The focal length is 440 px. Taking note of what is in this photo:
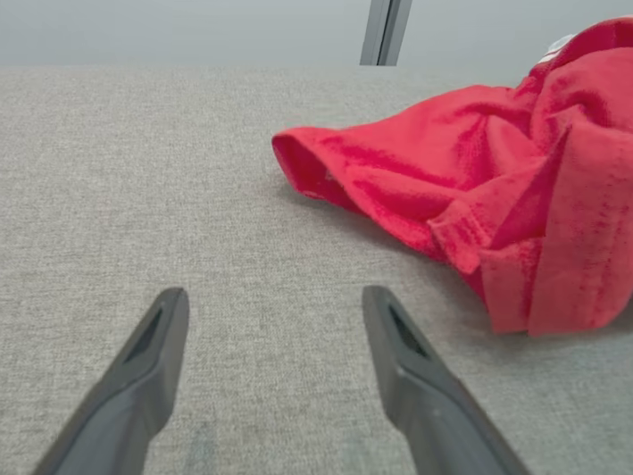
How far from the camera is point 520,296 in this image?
160mm

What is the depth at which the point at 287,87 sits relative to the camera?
0.334m

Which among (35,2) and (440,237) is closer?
(440,237)

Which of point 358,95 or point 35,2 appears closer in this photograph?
point 358,95

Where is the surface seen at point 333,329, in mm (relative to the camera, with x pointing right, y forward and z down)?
(6, 165, 35)

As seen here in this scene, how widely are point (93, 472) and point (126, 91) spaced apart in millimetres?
305

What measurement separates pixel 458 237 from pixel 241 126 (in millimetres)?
158

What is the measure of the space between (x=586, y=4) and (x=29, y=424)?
91.8 centimetres

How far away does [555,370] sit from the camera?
0.165 m

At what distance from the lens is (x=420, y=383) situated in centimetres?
7.5

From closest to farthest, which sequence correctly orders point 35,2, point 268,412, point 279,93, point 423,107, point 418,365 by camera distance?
point 418,365
point 268,412
point 423,107
point 279,93
point 35,2

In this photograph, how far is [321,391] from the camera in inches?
5.78

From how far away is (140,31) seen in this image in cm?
62.1

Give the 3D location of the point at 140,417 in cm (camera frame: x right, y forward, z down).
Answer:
(-3.0, 7.1, 3.1)

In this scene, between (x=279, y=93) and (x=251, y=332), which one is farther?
(x=279, y=93)

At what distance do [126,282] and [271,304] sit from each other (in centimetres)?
5.9

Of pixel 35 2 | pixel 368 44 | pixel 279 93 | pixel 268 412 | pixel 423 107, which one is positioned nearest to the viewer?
pixel 268 412

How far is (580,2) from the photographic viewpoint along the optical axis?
740mm

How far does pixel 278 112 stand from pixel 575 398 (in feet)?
0.758

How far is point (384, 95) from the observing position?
0.339 meters

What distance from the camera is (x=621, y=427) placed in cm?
15.3

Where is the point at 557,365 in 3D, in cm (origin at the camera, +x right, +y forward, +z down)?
(9.1, 16.7, 4.9)

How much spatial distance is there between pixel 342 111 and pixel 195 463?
246 mm
